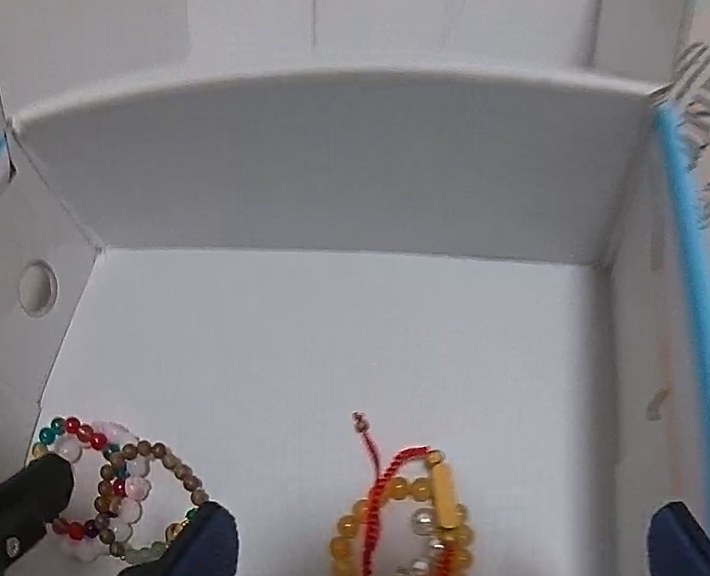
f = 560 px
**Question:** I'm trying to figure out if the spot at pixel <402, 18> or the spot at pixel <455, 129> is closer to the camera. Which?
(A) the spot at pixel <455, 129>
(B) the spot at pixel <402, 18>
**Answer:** A

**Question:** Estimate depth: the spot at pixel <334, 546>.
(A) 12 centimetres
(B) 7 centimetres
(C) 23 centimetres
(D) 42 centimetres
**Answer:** C

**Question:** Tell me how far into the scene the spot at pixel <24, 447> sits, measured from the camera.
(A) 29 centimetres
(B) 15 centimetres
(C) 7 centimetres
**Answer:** A

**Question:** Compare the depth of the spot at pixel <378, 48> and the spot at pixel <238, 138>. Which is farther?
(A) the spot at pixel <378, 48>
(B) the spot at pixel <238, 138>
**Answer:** A

